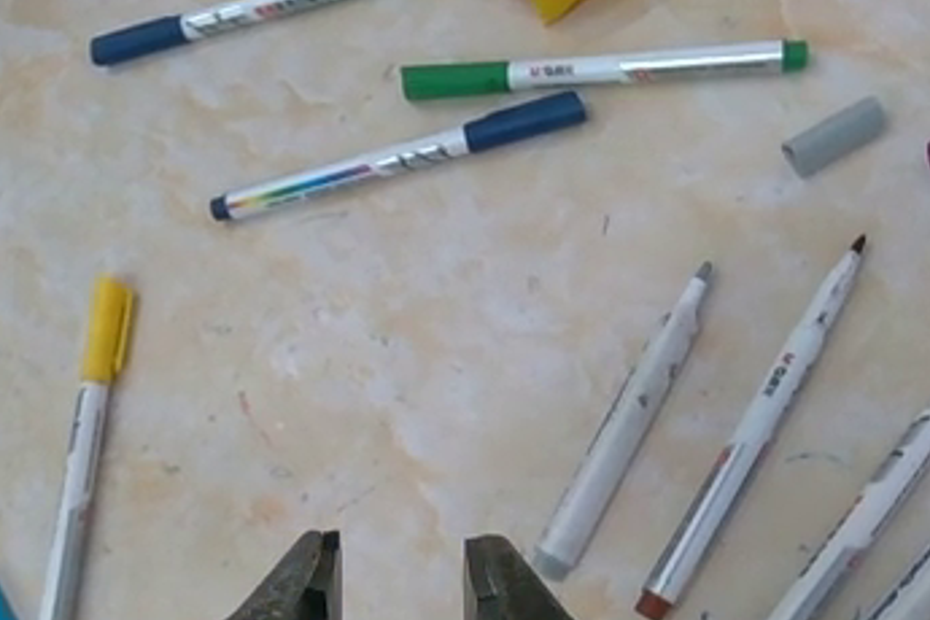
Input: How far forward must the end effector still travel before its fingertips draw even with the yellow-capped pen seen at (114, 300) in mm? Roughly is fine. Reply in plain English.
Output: The forward offset of the yellow-capped pen seen at (114, 300) from the gripper's fingertips along the approach axis is 207 mm.
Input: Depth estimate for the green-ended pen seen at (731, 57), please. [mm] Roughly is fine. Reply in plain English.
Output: The estimated depth of the green-ended pen seen at (731, 57) from the camera is 350 mm.
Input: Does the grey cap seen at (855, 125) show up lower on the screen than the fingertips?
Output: No.
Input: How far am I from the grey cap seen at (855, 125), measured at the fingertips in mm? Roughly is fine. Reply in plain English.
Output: The grey cap seen at (855, 125) sits 253 mm from the gripper's fingertips.
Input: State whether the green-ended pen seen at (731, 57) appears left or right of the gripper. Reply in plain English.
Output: To reach the green-ended pen seen at (731, 57), the hand has to go right.
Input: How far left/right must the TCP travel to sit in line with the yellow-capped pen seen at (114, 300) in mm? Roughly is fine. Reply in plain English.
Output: Centering the tool tip on the yellow-capped pen seen at (114, 300) calls for a sideways translation of 116 mm left.
